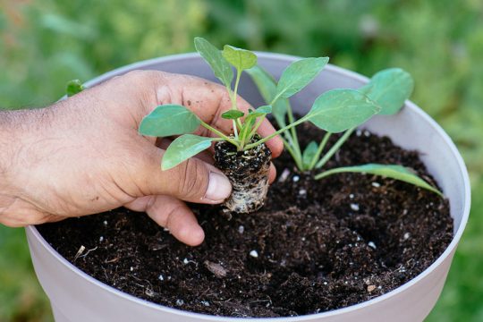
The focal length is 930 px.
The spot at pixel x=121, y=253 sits 0.665 m from the camera.
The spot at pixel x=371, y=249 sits 0.692 m from the camera.
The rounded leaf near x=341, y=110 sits 0.621 m from the camera.
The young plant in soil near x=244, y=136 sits 0.638 m from the camera.
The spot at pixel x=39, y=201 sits 0.633 m from the camera.
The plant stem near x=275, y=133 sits 0.633 m from the camera.
